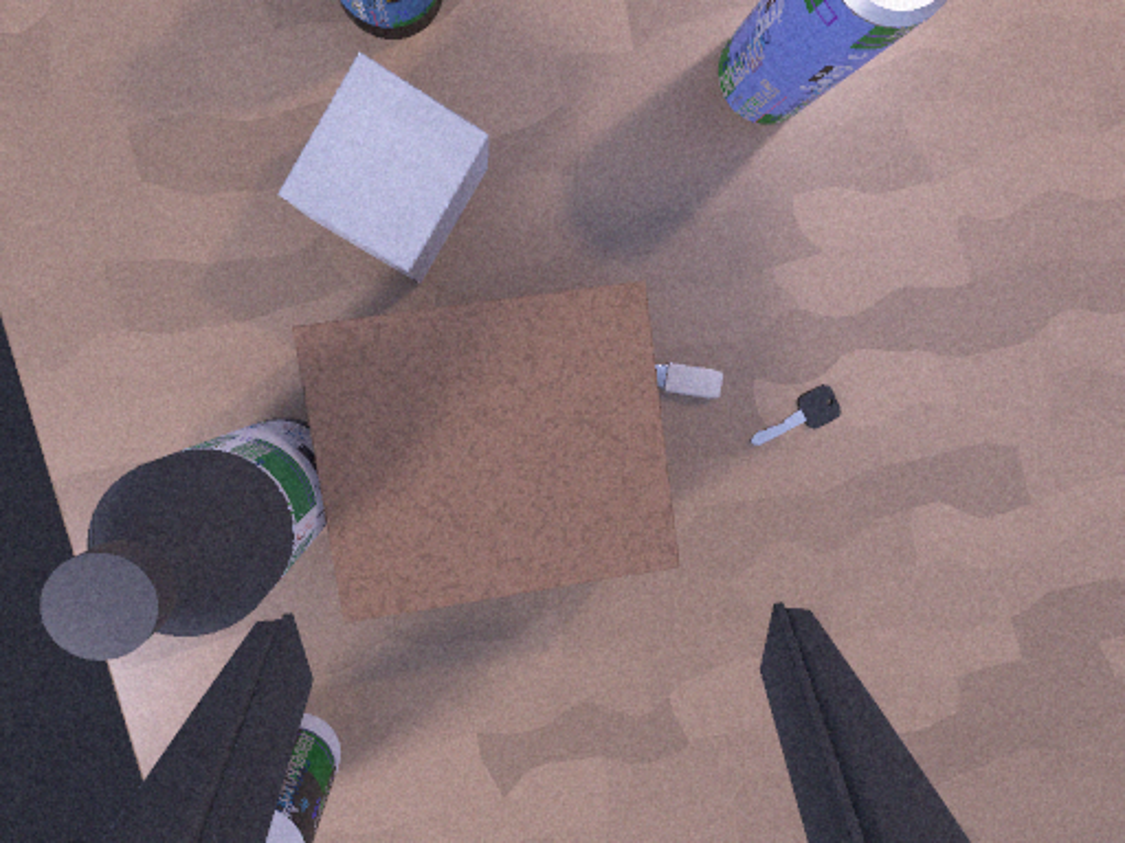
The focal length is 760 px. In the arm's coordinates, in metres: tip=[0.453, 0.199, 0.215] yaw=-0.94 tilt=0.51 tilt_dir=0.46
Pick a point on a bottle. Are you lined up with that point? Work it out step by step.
Bottle: at (190, 541)
Where the gripper would land: (497, 437)
Gap right in the image ≈ -0.096 m
Gap up in the image ≈ -0.018 m
Image right, in the arm's axes = (cos(yaw), sin(yaw)) = (cos(-0.94), sin(-0.94)) = (0.590, -0.808)
Image up, in the arm's axes = (-sin(yaw), cos(yaw)) = (0.808, 0.590)
Move = gap right × image right + gap up × image up = -0.096 × (0.590, -0.808) + (-0.018) × (0.808, 0.590) = (-0.071, 0.067) m
New position = tip + move = (0.453, 0.199) + (-0.071, 0.067) = (0.382, 0.266) m
Distance to move = √((-0.071)² + 0.067²) = 0.098 m
Lined up (within 0.02 m)? 0.098 ≥ 0.02, so no
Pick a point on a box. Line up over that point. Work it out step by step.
Box: at (488, 448)
Where the gripper would land: (497, 437)
Gap right in the image ≈ -0.004 m
Gap up in the image ≈ -0.004 m
Image right, in the arm's axes = (cos(yaw), sin(yaw)) = (cos(-0.94), sin(-0.94)) = (0.590, -0.808)
Image up, in the arm's axes = (-sin(yaw), cos(yaw)) = (0.808, 0.590)
Move = gap right × image right + gap up × image up = -0.004 × (0.590, -0.808) + (-0.004) × (0.808, 0.590) = (-0.006, 0.001) m
New position = tip + move = (0.453, 0.199) + (-0.006, 0.001) = (0.447, 0.200) m
Distance to move = √((-0.006)² + 0.001²) = 0.006 m
Lined up before the move (within 0.02 m)? 0.006 < 0.02, so yes
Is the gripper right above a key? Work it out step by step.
Key: at (805, 413)
Where the gripper would land: (497, 437)
Gap right in the image ≈ 0.173 m
Gap up in the image ≈ -0.001 m
Image right, in the arm's axes = (cos(yaw), sin(yaw)) = (cos(-0.94), sin(-0.94)) = (0.590, -0.808)
Image up, in the arm's axes = (-sin(yaw), cos(yaw)) = (0.808, 0.590)
Move = gap right × image right + gap up × image up = 0.173 × (0.590, -0.808) + (-0.001) × (0.808, 0.590) = (0.101, -0.140) m
New position = tip + move = (0.453, 0.199) + (0.101, -0.140) = (0.554, 0.059) m
Distance to move = √(0.101² + (-0.140)²) = 0.173 m
Lined up (within 0.02 m)? 0.173 ≥ 0.02, so no
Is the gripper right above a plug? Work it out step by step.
Plug: at (688, 380)
Where the gripper would land: (497, 437)
Gap right in the image ≈ 0.105 m
Gap up in the image ≈ 0.019 m
Image right, in the arm's axes = (cos(yaw), sin(yaw)) = (cos(-0.94), sin(-0.94)) = (0.590, -0.808)
Image up, in the arm's axes = (-sin(yaw), cos(yaw)) = (0.808, 0.590)
Move = gap right × image right + gap up × image up = 0.105 × (0.590, -0.808) + 0.019 × (0.808, 0.590) = (0.077, -0.074) m
New position = tip + move = (0.453, 0.199) + (0.077, -0.074) = (0.530, 0.125) m
Distance to move = √(0.077² + (-0.074)²) = 0.107 m
Lined up (within 0.02 m)? 0.107 ≥ 0.02, so no
